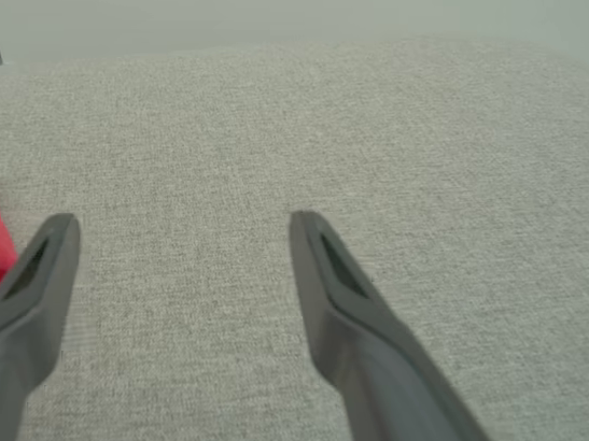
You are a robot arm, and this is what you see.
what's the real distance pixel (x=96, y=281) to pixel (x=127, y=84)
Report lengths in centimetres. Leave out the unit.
17.2

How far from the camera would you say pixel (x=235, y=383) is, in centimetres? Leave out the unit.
17.2

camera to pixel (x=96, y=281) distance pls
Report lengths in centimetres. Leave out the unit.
19.1

